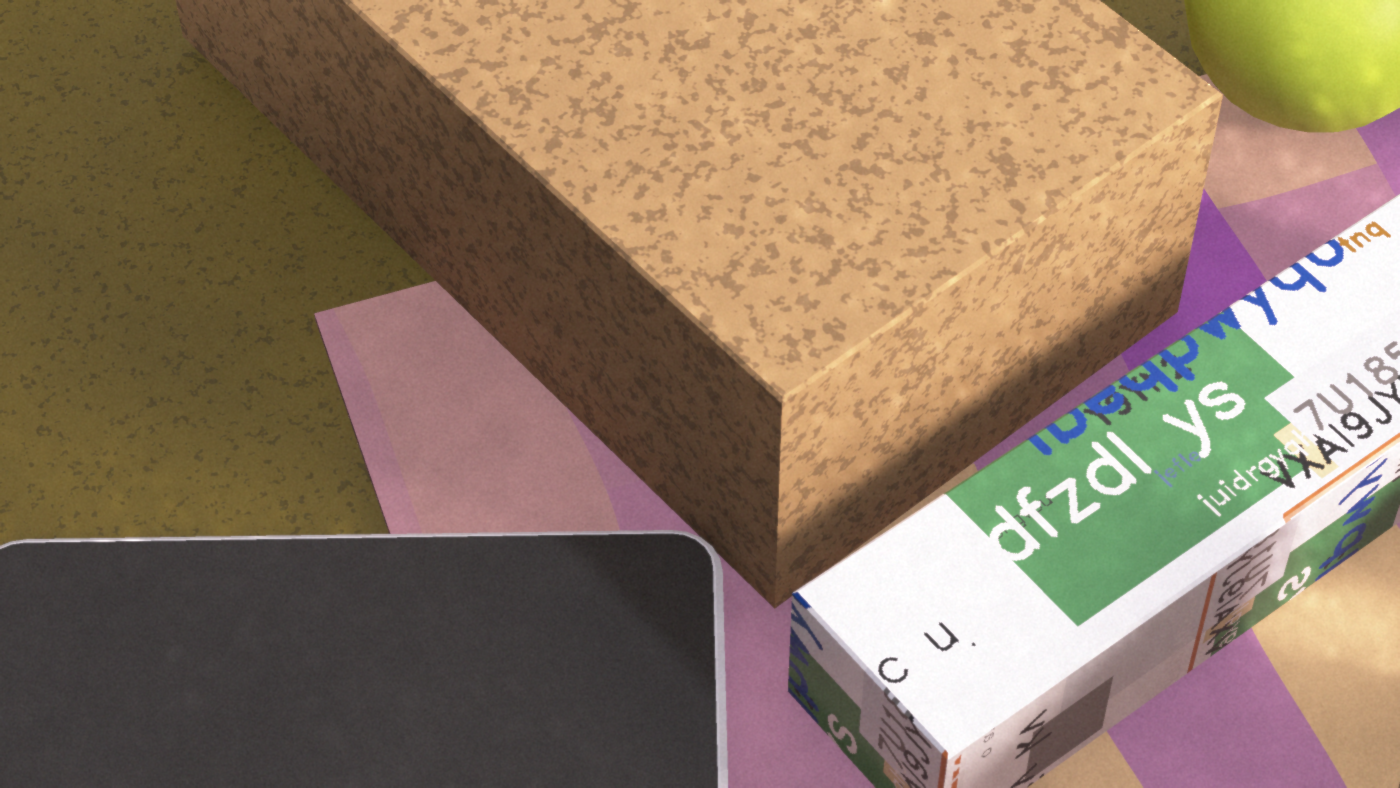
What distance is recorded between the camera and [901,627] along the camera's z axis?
56.9 centimetres

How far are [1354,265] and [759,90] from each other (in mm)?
132

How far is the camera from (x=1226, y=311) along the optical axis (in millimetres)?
615

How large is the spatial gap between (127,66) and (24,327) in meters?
0.081

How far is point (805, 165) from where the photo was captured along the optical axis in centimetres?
59.3

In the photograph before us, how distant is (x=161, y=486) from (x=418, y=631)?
75 millimetres

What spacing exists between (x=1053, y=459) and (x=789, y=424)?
0.061 meters

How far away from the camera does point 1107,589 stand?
574 millimetres

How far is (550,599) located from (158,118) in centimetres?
17.4

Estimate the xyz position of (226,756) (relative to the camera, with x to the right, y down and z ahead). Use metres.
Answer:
(-0.094, 0.072, 0.587)

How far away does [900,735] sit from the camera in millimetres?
566

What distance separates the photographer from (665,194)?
1.931 ft

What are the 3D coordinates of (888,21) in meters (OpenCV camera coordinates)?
(0.039, -0.078, 0.617)

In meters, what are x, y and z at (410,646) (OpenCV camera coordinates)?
(-0.059, 0.052, 0.602)

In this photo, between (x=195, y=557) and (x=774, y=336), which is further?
(x=195, y=557)

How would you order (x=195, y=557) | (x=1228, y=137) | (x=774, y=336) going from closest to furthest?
(x=774, y=336) < (x=195, y=557) < (x=1228, y=137)

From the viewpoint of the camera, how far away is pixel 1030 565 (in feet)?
1.895

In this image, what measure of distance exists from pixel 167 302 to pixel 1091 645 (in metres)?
0.232

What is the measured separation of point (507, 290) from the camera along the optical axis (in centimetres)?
63.7

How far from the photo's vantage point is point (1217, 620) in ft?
1.959

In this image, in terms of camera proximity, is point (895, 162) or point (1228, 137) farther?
point (1228, 137)

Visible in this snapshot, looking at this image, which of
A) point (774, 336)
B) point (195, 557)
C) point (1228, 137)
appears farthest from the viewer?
point (1228, 137)
